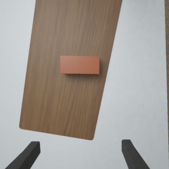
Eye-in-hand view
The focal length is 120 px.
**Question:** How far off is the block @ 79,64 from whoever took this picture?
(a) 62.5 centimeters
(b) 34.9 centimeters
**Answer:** b

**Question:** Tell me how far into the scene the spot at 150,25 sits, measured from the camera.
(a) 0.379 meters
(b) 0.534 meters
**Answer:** a

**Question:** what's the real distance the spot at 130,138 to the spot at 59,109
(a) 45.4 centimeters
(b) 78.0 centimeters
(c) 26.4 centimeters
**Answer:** c

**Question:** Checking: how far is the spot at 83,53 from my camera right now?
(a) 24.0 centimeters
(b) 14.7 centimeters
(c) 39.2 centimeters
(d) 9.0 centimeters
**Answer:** c

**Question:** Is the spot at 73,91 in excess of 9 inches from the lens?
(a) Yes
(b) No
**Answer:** a

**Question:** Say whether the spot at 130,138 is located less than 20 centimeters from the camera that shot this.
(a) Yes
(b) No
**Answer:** b

